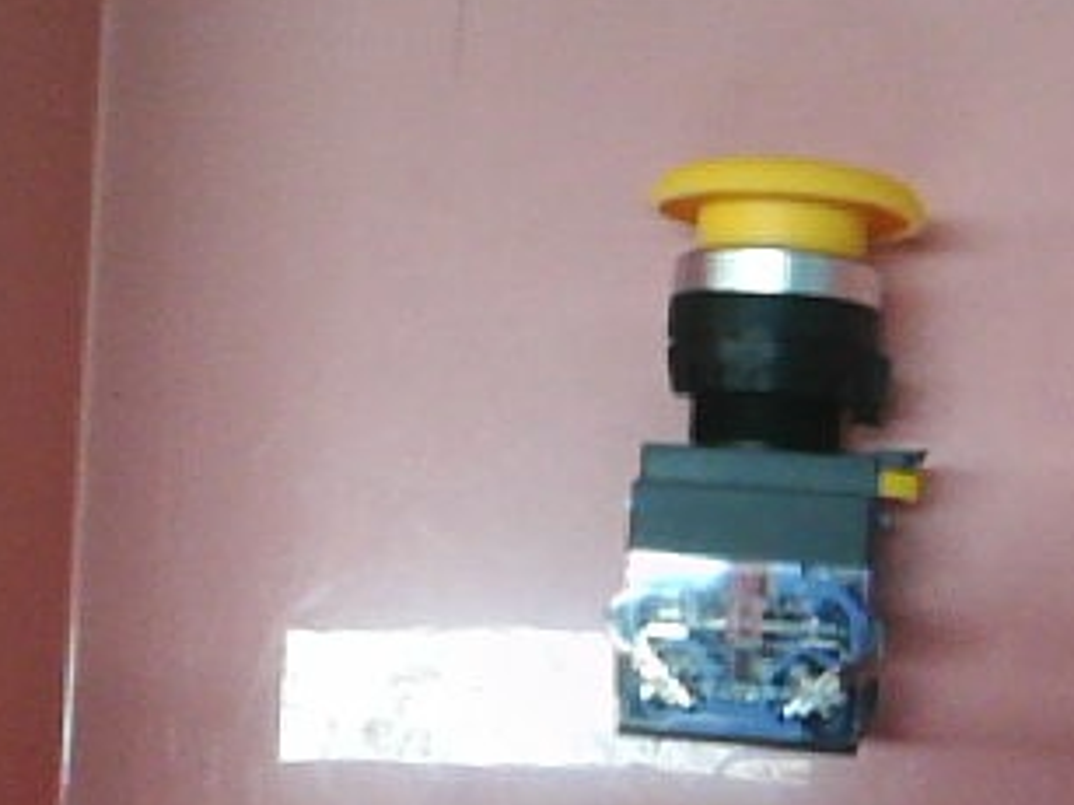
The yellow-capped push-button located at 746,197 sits 9.3 in from the camera.
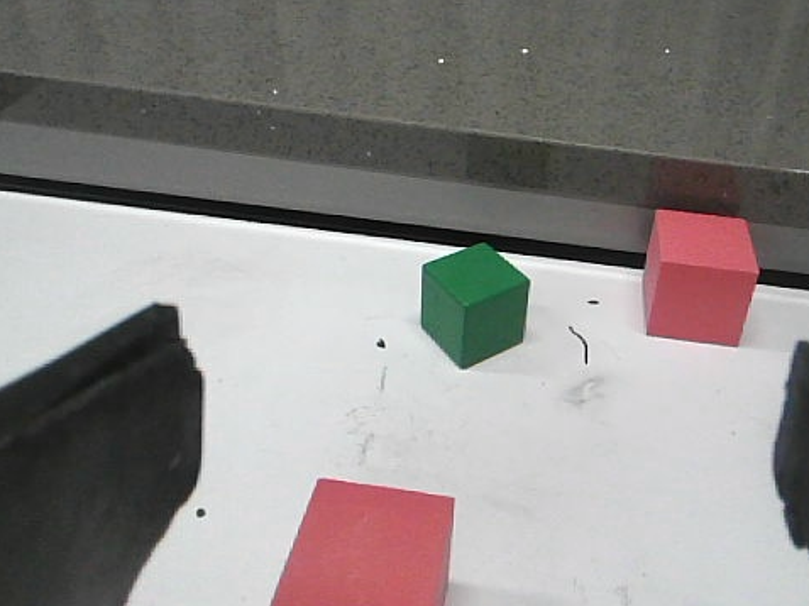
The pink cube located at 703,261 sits 20.1 in from the camera.
